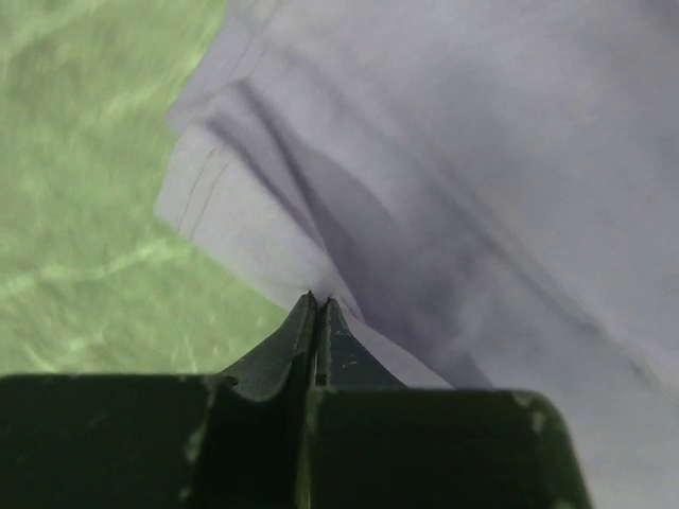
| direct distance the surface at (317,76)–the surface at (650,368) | 7 inches |
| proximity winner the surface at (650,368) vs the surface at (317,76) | The surface at (317,76) |
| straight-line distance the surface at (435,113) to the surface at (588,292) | 4 inches |
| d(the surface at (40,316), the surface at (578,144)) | 11 inches |
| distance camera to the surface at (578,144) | 6 inches |
